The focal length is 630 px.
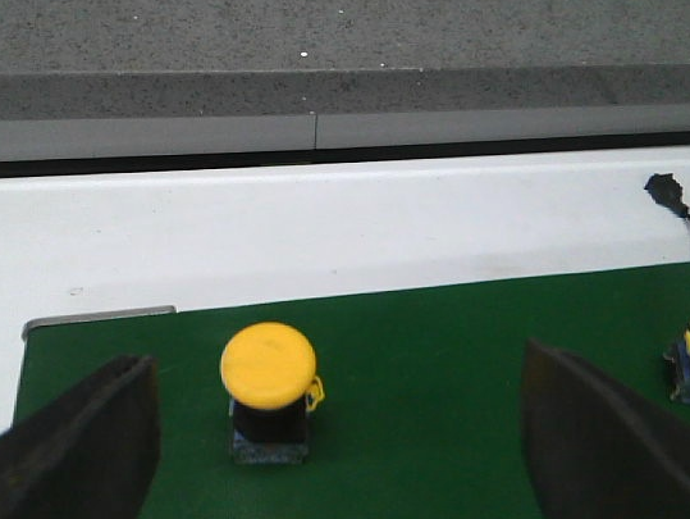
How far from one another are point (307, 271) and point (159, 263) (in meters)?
0.107

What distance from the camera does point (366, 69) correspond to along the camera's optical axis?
45.5 cm

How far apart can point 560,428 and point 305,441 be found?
20.5 centimetres

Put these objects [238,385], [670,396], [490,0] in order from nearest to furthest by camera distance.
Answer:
1. [238,385]
2. [670,396]
3. [490,0]

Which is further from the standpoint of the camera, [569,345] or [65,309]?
[65,309]

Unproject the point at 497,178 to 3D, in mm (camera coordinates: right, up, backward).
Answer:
(129, 68, -532)

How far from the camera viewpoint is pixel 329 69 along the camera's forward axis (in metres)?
0.453

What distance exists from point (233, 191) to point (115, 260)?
4.21 inches

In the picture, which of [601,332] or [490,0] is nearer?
[601,332]

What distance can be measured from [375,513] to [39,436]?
23.6 centimetres

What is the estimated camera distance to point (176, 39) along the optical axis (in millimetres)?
461

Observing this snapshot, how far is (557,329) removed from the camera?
36.0 centimetres

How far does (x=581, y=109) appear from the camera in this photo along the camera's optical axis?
53.5 centimetres

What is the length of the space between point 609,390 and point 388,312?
0.268m

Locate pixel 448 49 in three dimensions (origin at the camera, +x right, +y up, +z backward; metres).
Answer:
(0.079, 0.160, -0.478)

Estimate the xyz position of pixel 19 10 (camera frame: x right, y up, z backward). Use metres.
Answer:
(-0.243, 0.186, -0.467)

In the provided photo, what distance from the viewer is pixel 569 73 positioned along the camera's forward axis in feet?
1.579

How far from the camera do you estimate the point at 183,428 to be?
0.309 metres

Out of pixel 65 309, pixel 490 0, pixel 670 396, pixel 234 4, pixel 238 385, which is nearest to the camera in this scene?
pixel 238 385

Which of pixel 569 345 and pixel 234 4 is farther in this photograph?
pixel 234 4

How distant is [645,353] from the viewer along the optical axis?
0.353 meters

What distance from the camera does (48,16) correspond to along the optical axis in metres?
0.466

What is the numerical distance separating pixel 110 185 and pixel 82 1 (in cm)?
14.1
